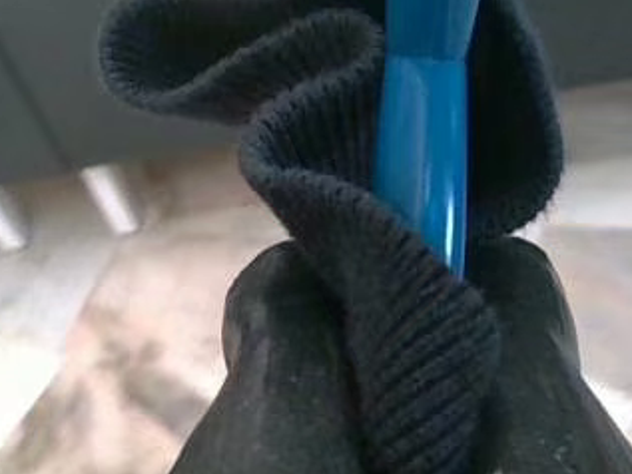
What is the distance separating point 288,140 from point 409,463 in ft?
0.116

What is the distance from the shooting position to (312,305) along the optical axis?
7.3 centimetres

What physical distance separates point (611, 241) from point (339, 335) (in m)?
1.030

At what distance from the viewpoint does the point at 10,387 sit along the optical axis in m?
1.073

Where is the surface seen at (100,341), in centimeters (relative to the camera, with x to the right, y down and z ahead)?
(-29.6, 14.5, 109.5)

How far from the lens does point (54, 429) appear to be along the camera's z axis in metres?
1.013

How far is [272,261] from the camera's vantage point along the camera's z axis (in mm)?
82

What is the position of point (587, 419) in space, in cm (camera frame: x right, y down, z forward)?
(2.1, 1.4, 6.1)

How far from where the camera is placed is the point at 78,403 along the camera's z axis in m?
1.032

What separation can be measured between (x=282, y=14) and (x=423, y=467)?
0.054 meters

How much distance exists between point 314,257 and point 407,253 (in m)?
0.012

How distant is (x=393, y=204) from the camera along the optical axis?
74 mm

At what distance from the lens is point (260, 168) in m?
0.074

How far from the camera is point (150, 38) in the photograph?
93 millimetres

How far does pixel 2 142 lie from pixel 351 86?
982 mm

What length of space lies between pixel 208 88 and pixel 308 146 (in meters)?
0.017

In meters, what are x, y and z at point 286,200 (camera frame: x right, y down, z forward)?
(-0.003, -0.003, 0.071)

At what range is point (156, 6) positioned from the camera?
0.299 feet
